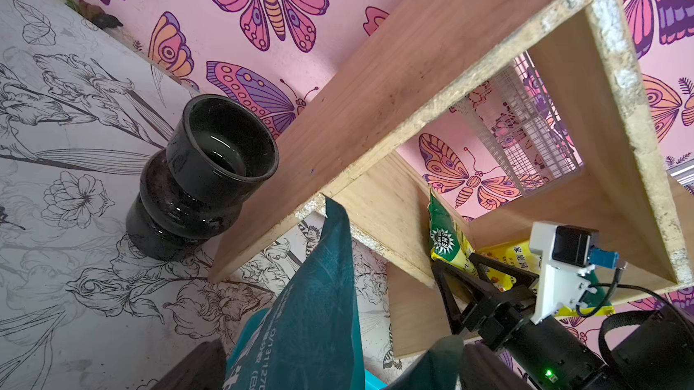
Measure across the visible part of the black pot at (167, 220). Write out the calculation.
True size ≈ 19.1 cm
Edges: (150, 256), (249, 110)
Apparent size = sqrt((249 - 150)^2 + (256 - 110)^2) = 176 px
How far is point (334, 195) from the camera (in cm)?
23.9
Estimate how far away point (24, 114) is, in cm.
29.9
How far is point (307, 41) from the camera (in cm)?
46.4
